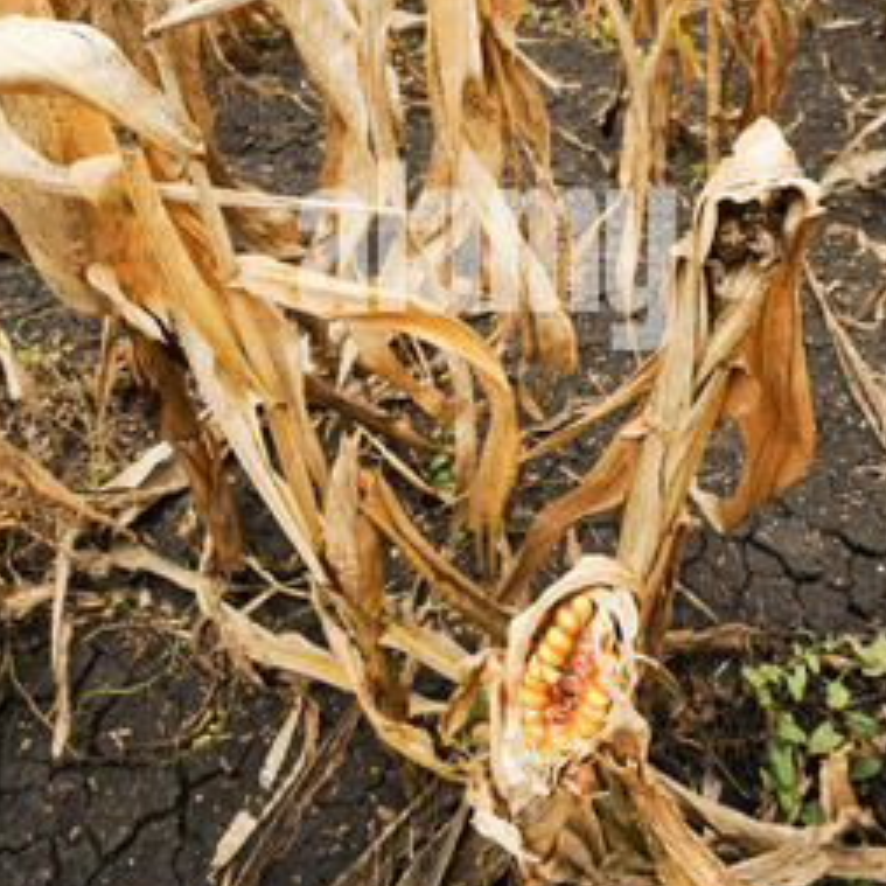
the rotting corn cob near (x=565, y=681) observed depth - 57 cm.
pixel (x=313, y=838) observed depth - 84 cm.
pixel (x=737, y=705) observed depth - 87 cm.
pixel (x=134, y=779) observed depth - 88 cm.
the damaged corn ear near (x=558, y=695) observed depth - 56 cm.
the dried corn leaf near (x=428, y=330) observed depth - 60 cm.
